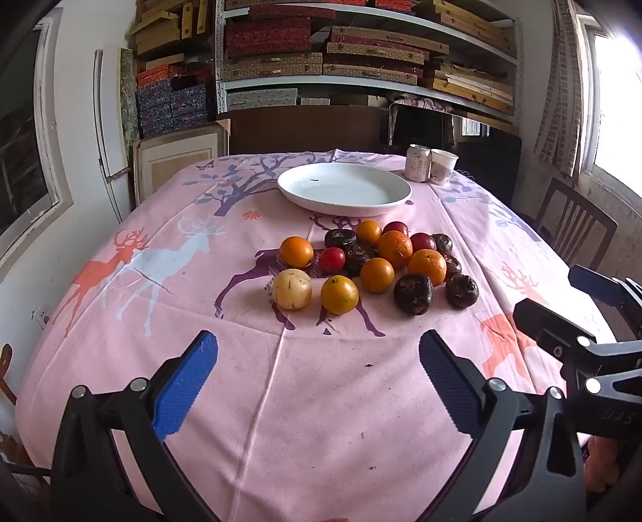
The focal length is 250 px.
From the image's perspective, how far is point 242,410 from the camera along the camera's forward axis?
15.8cm

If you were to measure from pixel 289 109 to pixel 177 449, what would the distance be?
1.387 metres

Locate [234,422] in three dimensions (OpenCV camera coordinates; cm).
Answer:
(-6.2, 11.8, 15.0)

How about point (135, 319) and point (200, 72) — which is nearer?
point (135, 319)

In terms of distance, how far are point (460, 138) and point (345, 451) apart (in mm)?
3028

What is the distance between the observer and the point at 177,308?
0.236 metres

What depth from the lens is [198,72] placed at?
1077 millimetres

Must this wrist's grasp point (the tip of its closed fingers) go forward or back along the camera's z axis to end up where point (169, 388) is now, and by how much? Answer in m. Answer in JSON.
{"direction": "back", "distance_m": 0.066}

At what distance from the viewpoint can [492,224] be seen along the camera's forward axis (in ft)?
1.282

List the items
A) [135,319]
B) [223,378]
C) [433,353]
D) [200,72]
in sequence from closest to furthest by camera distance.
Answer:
[433,353], [223,378], [135,319], [200,72]

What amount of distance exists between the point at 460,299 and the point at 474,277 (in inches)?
2.86

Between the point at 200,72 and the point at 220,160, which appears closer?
the point at 220,160

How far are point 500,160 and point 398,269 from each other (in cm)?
158.2

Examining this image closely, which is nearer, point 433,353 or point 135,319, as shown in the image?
point 433,353

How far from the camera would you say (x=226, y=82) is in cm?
100.2

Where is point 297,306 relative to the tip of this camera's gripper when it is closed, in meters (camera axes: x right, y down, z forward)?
(-0.019, 0.005, 0.106)

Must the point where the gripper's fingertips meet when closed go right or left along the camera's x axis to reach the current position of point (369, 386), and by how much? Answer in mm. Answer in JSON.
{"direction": "right", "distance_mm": 41}

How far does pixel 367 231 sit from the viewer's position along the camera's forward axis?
31.9cm

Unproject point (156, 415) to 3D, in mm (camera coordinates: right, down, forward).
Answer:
(-51, 47, 54)

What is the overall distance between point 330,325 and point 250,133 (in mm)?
1273

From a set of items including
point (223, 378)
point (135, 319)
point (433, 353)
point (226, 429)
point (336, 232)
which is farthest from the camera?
point (336, 232)

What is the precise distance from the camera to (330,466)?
12.5cm

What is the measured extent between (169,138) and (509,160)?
2091 mm

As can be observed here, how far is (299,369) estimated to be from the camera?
0.191 metres

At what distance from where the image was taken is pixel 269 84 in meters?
1.067

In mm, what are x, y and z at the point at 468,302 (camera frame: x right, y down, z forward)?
(166, 42, 235)

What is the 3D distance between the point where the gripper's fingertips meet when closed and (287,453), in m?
0.098
